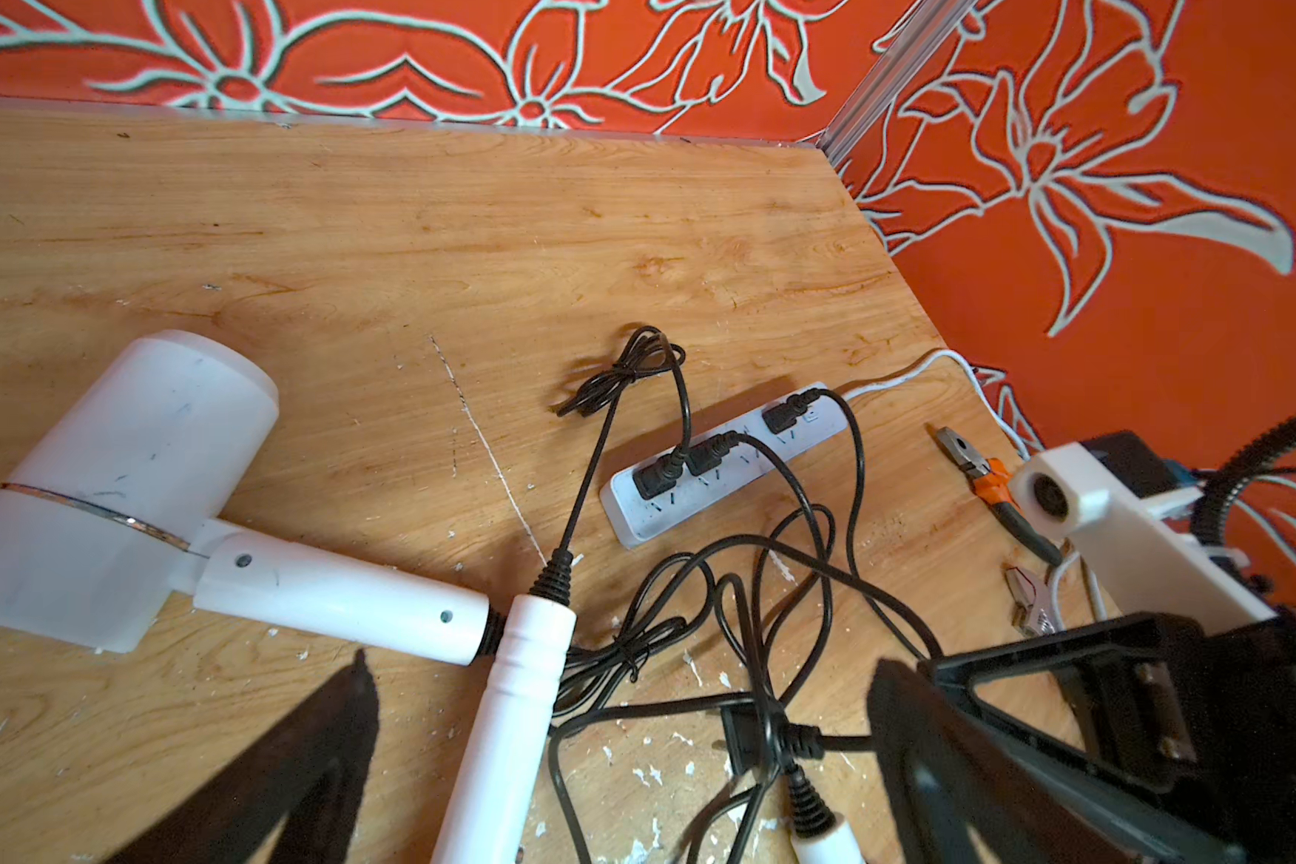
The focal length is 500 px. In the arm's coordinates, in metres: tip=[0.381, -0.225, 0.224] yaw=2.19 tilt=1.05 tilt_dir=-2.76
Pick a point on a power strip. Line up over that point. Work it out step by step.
Power strip: at (723, 469)
Spot straight below the gripper: (482, 707)
Error right in the image: about 0.151 m
Error up in the image: about 0.138 m
Image right, in the arm's axes = (cos(yaw), sin(yaw)) = (cos(2.19), sin(2.19)) = (-0.580, 0.814)
Image up, in the arm's axes = (-sin(yaw), cos(yaw)) = (-0.814, -0.580)
Move = error right * image right + error up * image up = 0.151 * (-0.580, 0.814) + 0.138 * (-0.814, -0.580) = (-0.200, 0.043) m
New position = tip + move = (0.381, -0.225) + (-0.200, 0.043) = (0.181, -0.182) m
Distance to move = sqrt((-0.200)^2 + 0.043^2) = 0.205 m
Lined up already (within 0.02 m)? 0.205 >= 0.02, so no
